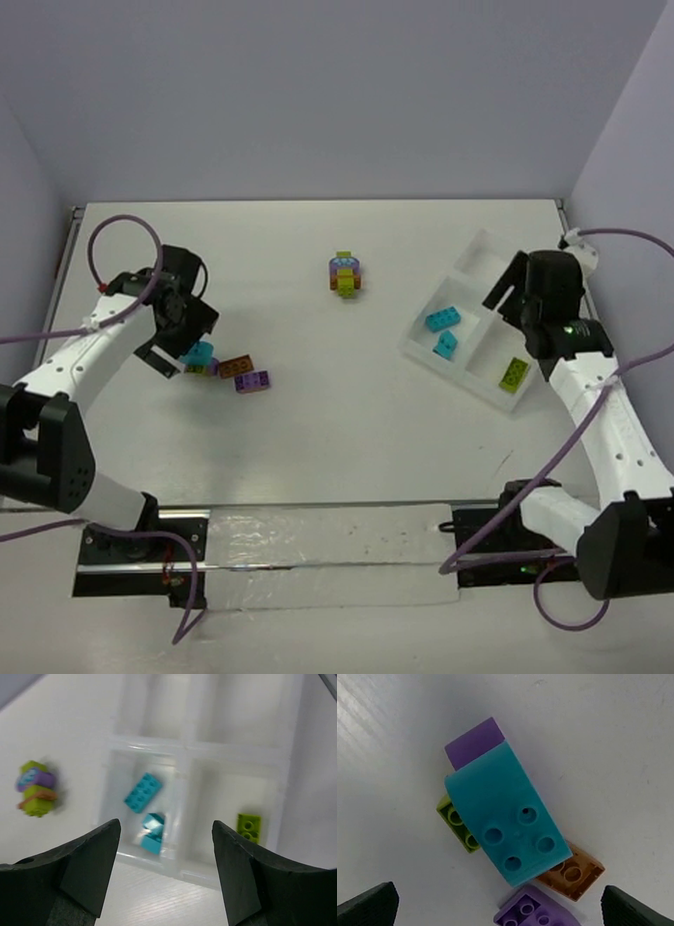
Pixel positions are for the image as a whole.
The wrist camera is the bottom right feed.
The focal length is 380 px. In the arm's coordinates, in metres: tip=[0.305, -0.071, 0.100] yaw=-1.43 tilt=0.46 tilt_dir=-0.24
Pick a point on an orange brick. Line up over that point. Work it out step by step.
Orange brick: at (576, 874)
Going straight down, the gripper lands at: (493, 874)
Offset right in the image ≈ 0.066 m
Offset up in the image ≈ -0.049 m
Image right, in the arm's axes = (cos(yaw), sin(yaw)) = (cos(-1.43), sin(-1.43)) = (0.140, -0.990)
Image up, in the arm's axes = (-sin(yaw), cos(yaw)) = (0.990, 0.140)
Move = offset right · image right + offset up · image up = 0.066 · (0.140, -0.990) + (-0.049) · (0.990, 0.140) = (-0.039, -0.072) m
New position = tip + move = (0.305, -0.071) + (-0.039, -0.072) = (0.266, -0.143) m
Distance to move = √((-0.039)² + (-0.072)²) = 0.082 m
Lined up before moving (within 0.02 m)? 0.082 ≥ 0.02, so no
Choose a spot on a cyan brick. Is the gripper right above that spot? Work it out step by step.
Cyan brick: at (506, 826)
Going straight down, the gripper lands at: (493, 874)
Offset right in the image ≈ 0.006 m
Offset up in the image ≈ 0.021 m
Image right, in the arm's axes = (cos(yaw), sin(yaw)) = (cos(-1.43), sin(-1.43)) = (0.140, -0.990)
Image up, in the arm's axes = (-sin(yaw), cos(yaw)) = (0.990, 0.140)
Move = offset right · image right + offset up · image up = 0.006 · (0.140, -0.990) + 0.021 · (0.990, 0.140) = (0.022, -0.003) m
New position = tip + move = (0.305, -0.071) + (0.022, -0.003) = (0.327, -0.074) m
Distance to move = √(0.022² + (-0.003)²) = 0.022 m
Lined up (within 0.02 m)? 0.022 ≥ 0.02, so no
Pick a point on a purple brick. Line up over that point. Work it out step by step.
Purple brick: at (540, 922)
Going straight down, the gripper lands at: (493, 874)
Offset right in the image ≈ 0.039 m
Offset up in the image ≈ -0.077 m
Image right, in the arm's axes = (cos(yaw), sin(yaw)) = (cos(-1.43), sin(-1.43)) = (0.140, -0.990)
Image up, in the arm's axes = (-sin(yaw), cos(yaw)) = (0.990, 0.140)
Move = offset right · image right + offset up · image up = 0.039 · (0.140, -0.990) + (-0.077) · (0.990, 0.140) = (-0.071, -0.049) m
New position = tip + move = (0.305, -0.071) + (-0.071, -0.049) = (0.234, -0.120) m
Distance to move = √((-0.071)² + (-0.049)²) = 0.086 m
Lined up before moving (within 0.02 m)? 0.086 ≥ 0.02, so no
